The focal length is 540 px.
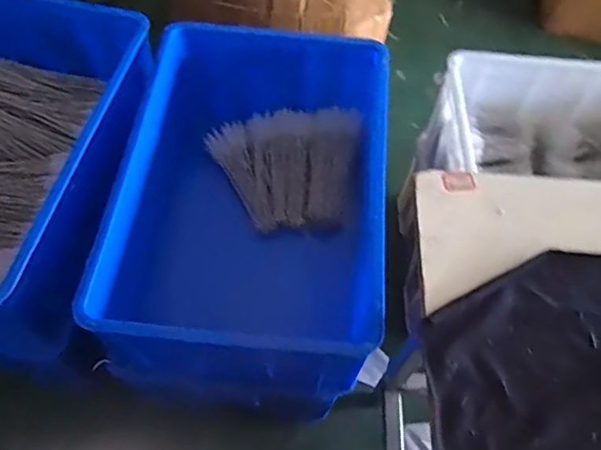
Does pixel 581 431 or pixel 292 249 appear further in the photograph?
pixel 292 249

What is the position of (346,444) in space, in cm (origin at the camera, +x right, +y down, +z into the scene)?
(9.3, 44.3, 109.2)

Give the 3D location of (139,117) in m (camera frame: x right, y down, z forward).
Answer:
(-0.268, -0.180, 0.901)

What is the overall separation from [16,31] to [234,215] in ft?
1.897

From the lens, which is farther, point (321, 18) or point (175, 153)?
point (321, 18)

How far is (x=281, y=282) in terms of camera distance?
0.949 metres

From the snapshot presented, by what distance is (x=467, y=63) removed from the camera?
40.94 inches

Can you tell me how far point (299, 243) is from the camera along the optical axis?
3.317 feet

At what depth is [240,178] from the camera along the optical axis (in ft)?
3.540

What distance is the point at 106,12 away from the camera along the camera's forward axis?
109.4cm

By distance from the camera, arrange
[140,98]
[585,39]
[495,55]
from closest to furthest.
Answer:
[140,98], [495,55], [585,39]

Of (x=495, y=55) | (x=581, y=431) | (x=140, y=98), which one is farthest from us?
(x=495, y=55)

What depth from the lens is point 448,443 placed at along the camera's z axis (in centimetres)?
48.2

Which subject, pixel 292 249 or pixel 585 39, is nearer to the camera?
pixel 292 249

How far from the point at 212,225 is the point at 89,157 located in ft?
0.867

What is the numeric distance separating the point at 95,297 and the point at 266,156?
1.561ft

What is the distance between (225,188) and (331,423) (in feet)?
1.728

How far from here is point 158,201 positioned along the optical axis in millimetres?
1085

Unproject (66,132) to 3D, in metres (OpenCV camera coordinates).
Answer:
(-0.452, -0.179, 1.049)

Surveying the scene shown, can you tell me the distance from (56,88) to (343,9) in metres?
0.687

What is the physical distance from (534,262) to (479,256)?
2.13 inches

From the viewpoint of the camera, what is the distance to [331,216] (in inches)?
40.82

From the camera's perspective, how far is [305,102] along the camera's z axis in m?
1.114
